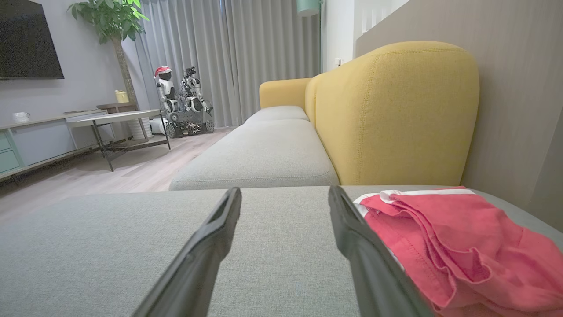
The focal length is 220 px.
Is pixel column 317, row 34 nearer the camera than pixel column 363, row 144, or is it the reverse? Answer in JSON.
Answer:
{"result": "pixel column 363, row 144"}
How far is pixel column 467, row 27 to pixel column 111, row 274? Report lengths in millimeters. Answer in JSON.
Answer:
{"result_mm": 935}
Find how much deeper pixel column 467, row 27 is than pixel column 524, row 238 in this image. Report lengths in millimeters. Answer in JSON.
Answer:
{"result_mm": 353}
quick q: pixel column 334, row 12 farther from cam than pixel column 525, row 192? Answer in JSON.
Answer:
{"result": true}
Tell me the distance from the camera to pixel column 111, row 274. Report lengths in millimeters. Answer in JSON.
Answer:
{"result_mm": 268}
How much distance lies between pixel column 524, row 238 and pixel column 317, row 34, point to point? Report lengths in millimeters. Answer in JSON.
Answer:
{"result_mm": 3819}
Could you work out the distance between pixel column 525, row 192 and pixel column 334, row 12? Report lengths in millimeters. Answer in JSON.
Answer:
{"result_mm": 2468}
